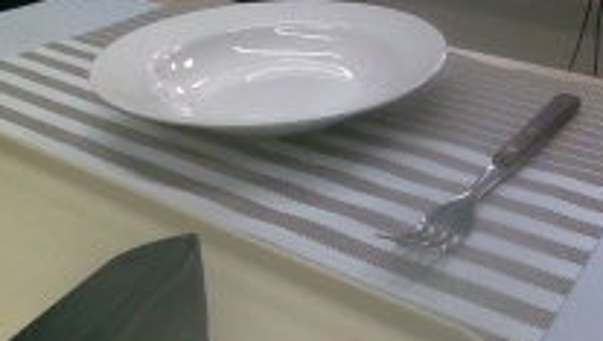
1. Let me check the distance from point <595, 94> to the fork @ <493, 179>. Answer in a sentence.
The distance of point <595, 94> from the fork @ <493, 179> is about 141 mm.
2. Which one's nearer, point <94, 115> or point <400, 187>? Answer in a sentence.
Looking at point <94, 115> and point <400, 187>, the camera sits closer to point <400, 187>.
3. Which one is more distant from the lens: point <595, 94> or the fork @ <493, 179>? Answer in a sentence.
Checking point <595, 94> against the fork @ <493, 179>, the farther from the camera turns out to be point <595, 94>.
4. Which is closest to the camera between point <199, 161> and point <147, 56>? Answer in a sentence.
Depth-wise, of point <199, 161> and point <147, 56>, the nearer is point <199, 161>.
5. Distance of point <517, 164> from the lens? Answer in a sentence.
The distance from the camera to point <517, 164> is 318 mm.
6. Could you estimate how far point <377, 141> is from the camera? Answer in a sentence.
Relative to the camera, point <377, 141> sits at a depth of 363 mm.
